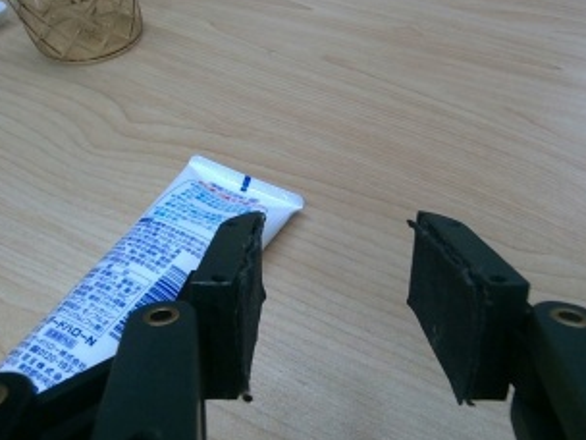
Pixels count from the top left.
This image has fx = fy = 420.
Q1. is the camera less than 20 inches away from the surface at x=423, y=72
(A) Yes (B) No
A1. (A) Yes

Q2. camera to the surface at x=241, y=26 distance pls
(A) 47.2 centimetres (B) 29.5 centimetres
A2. (B) 29.5 centimetres

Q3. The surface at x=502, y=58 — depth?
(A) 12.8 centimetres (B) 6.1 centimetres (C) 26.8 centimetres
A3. (C) 26.8 centimetres

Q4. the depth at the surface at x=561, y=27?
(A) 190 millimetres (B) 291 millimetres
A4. (B) 291 millimetres

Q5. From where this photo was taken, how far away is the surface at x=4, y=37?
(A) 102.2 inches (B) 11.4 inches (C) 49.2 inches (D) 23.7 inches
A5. (B) 11.4 inches

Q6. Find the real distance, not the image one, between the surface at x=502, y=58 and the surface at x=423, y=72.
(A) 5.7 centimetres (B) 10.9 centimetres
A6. (A) 5.7 centimetres

